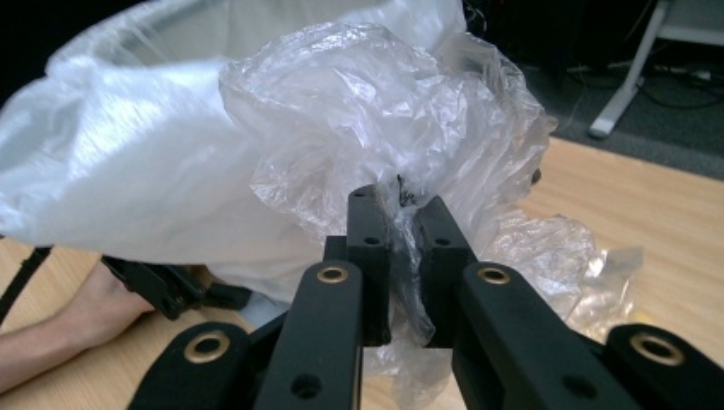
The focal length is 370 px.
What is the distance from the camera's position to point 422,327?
3.24 inches

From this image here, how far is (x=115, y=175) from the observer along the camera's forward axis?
0.163 metres

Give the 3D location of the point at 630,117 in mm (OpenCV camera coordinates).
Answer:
(1047, -341, 1431)

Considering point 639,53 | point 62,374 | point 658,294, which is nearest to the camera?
point 658,294

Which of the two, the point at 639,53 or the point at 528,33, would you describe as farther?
the point at 528,33

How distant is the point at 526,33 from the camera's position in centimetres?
161.2

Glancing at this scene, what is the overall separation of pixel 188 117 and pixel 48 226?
0.075 meters

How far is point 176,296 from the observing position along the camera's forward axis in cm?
30.1

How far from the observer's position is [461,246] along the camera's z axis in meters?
0.077

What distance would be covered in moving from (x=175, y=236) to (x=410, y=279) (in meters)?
0.148

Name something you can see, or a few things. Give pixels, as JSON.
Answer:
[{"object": "crumpled clear plastic bag", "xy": [385, 111]}]

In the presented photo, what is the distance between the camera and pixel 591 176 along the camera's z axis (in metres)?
0.420

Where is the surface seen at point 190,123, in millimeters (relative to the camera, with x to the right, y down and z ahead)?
(-78, -37, 168)

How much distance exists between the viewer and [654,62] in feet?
5.260

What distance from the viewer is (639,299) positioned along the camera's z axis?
31.4 centimetres

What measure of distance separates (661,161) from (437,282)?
154.6 cm

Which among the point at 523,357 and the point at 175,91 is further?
the point at 175,91

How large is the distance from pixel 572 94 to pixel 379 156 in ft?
5.875
